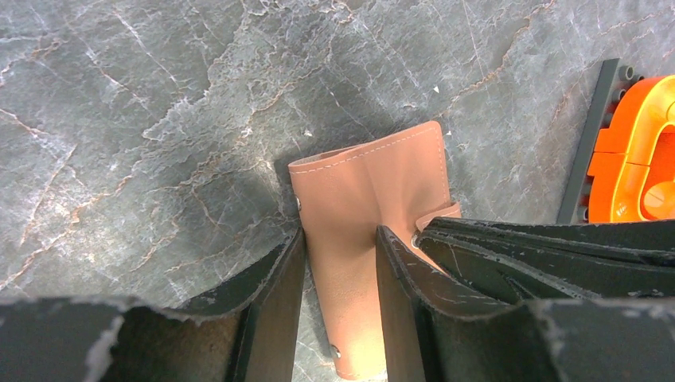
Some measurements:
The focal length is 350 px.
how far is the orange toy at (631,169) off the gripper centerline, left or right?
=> Right by 0.185 m.
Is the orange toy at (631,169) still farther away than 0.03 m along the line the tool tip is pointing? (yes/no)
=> Yes.
